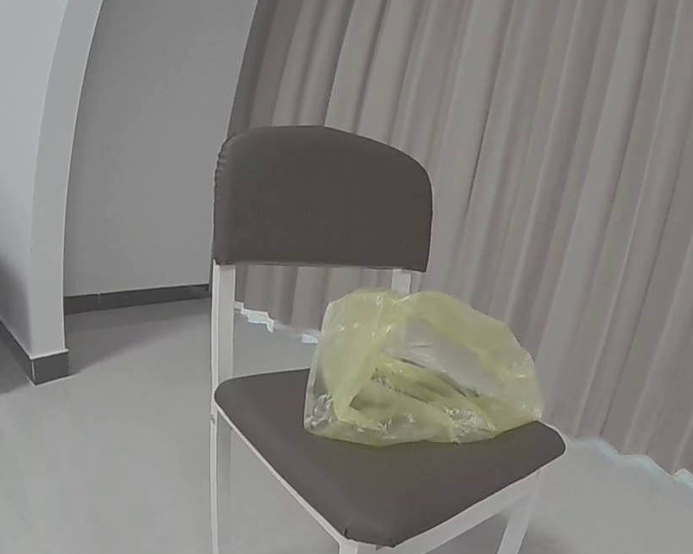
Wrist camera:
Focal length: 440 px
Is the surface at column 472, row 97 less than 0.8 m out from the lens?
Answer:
No
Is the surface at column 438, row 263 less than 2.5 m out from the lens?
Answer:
Yes
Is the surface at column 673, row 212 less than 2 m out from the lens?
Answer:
Yes
